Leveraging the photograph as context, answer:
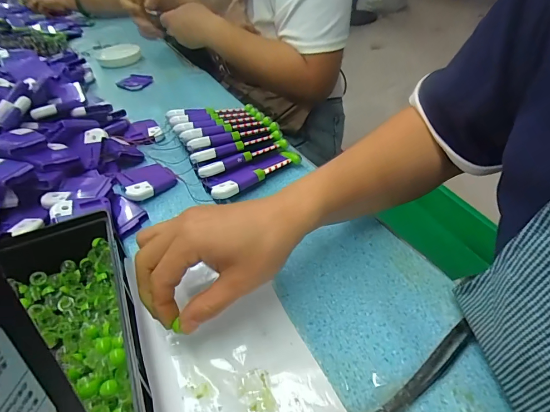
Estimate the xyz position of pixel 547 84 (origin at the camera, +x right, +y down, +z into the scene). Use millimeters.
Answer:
(154, -69, 201)

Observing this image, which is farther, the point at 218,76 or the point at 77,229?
the point at 218,76

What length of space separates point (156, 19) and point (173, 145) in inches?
14.71

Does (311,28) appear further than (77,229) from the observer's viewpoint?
Yes

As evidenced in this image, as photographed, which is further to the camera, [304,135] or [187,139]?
[304,135]

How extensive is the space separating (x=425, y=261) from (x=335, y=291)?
0.299 ft

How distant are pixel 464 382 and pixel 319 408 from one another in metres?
0.102

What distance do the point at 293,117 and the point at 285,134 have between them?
4.1cm

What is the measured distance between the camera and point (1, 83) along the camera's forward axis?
1.605ft

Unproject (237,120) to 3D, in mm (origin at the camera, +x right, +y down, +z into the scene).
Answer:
(-50, -114, 477)

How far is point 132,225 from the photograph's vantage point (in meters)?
0.373

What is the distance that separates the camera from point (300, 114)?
2.540 ft

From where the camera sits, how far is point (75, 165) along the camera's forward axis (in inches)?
16.12

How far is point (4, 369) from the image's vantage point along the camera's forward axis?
95mm

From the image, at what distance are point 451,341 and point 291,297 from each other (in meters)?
0.125

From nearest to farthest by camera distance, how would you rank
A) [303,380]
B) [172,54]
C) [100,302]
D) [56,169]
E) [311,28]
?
[303,380], [100,302], [56,169], [311,28], [172,54]

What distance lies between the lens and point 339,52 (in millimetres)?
645

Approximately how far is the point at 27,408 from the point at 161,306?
0.147 m

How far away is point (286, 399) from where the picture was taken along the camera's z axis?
0.241 metres

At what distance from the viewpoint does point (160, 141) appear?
1.635ft

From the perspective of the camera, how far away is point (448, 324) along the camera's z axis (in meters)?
0.275

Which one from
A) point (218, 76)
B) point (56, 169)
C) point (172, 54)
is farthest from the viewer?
point (218, 76)

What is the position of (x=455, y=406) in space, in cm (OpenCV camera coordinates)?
(11.9, 13.2, 23.3)
